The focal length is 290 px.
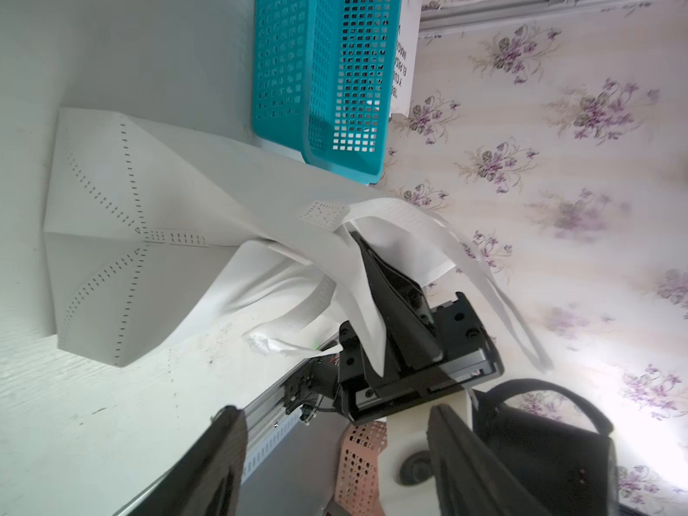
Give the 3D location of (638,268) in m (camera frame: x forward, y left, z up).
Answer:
(0.636, -0.639, -0.022)

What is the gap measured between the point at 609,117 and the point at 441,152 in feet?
1.12

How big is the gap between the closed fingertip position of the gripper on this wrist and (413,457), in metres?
0.06

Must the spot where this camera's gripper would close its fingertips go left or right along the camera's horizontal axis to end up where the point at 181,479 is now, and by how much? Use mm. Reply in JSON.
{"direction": "left", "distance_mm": 35}

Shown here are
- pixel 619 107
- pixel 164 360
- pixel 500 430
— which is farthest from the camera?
pixel 619 107

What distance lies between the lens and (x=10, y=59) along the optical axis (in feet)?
0.58

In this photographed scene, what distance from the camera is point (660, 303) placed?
630 mm

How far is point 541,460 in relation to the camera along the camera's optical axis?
0.582 ft

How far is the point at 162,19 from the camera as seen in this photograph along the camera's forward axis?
0.825ft

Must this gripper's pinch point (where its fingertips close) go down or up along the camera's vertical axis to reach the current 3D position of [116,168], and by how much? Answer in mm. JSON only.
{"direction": "up", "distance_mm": 103}

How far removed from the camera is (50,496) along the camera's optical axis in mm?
241

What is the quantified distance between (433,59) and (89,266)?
0.83 meters

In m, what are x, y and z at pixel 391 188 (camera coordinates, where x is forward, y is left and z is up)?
(0.837, -0.138, 0.189)

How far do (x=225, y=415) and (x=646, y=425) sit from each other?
98.5 cm

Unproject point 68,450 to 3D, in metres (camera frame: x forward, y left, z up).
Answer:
(0.247, 0.238, -0.156)

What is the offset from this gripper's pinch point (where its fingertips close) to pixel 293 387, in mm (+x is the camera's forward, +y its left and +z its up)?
(470, 97, -187)

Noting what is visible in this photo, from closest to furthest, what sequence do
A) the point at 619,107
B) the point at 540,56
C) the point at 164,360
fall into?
the point at 164,360 < the point at 619,107 < the point at 540,56

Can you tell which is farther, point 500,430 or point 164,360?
point 164,360

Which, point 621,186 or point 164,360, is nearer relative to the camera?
point 164,360

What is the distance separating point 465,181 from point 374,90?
1.240 feet

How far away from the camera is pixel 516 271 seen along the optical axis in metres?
0.74

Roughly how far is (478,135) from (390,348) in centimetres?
72.3

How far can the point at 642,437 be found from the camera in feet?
2.23

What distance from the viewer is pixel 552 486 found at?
0.17 meters

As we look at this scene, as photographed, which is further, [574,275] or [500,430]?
[574,275]

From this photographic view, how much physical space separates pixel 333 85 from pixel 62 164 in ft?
1.39

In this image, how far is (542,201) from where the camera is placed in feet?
2.27
